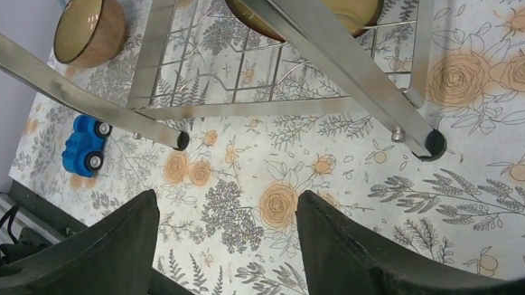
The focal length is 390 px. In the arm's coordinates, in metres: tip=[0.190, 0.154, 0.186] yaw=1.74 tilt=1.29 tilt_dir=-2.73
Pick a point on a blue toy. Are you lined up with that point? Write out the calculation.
Blue toy: at (85, 144)
Going straight down, the gripper lands at: (392, 236)
Gap right in the picture ≈ -0.380 m
Gap up in the picture ≈ 0.148 m
Picture right, in the arm's axes = (cos(yaw), sin(yaw)) = (cos(1.74), sin(1.74)) = (-0.168, 0.986)
Picture up, in the arm's axes = (-sin(yaw), cos(yaw)) = (-0.986, -0.168)
Move = gap right × picture right + gap up × picture up = -0.380 × (-0.168, 0.986) + 0.148 × (-0.986, -0.168) = (-0.082, -0.400) m
Target = tip + move = (0.190, 0.154) + (-0.082, -0.400) = (0.108, -0.246) m
Length of the move = √((-0.082)² + (-0.400)²) = 0.408 m
Lined up (within 0.02 m)? 0.408 ≥ 0.02, so no
